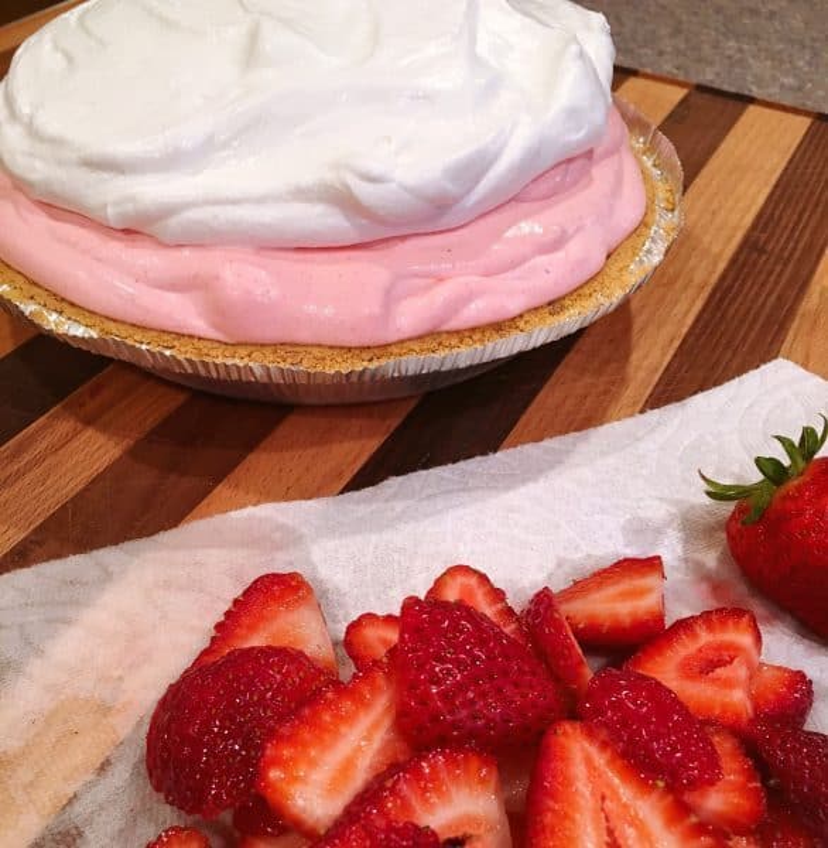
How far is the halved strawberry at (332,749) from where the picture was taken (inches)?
13.0
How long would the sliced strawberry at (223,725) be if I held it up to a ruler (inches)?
1.8
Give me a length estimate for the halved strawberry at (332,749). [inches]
1.6
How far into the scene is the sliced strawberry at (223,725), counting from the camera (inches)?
13.3
